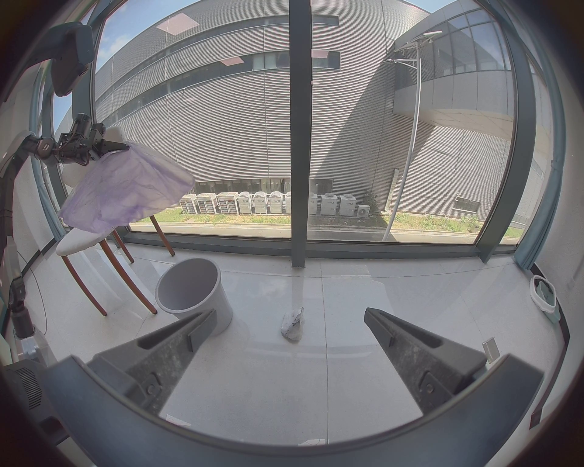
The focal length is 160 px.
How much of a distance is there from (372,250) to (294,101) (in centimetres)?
76.1

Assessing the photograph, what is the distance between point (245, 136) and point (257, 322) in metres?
0.771

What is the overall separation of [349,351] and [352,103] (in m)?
0.927

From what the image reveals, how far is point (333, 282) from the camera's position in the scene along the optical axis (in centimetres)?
69.0

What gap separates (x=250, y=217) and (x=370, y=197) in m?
0.627

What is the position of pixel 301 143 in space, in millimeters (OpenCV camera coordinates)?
(34, -284, 458)

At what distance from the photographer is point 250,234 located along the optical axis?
894 mm

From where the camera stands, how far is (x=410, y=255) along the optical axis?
775mm

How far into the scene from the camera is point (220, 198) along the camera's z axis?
2.609ft

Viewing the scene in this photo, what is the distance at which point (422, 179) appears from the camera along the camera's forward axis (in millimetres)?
623

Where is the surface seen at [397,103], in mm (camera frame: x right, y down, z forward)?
(449, -549, 468)

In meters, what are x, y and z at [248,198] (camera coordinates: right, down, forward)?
(-0.216, -0.179, 0.780)

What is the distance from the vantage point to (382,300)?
0.594m

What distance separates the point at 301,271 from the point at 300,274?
21 millimetres

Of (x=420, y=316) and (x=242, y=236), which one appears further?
(x=242, y=236)

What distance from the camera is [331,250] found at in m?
0.801

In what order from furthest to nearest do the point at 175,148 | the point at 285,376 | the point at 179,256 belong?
the point at 179,256, the point at 175,148, the point at 285,376

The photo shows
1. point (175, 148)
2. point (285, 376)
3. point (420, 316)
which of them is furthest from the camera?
point (175, 148)

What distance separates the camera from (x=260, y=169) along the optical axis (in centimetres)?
69.5

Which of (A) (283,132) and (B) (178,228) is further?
(B) (178,228)

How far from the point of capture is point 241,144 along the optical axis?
25.12 inches

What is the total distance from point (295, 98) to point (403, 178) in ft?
1.968

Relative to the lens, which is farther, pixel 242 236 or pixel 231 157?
pixel 242 236
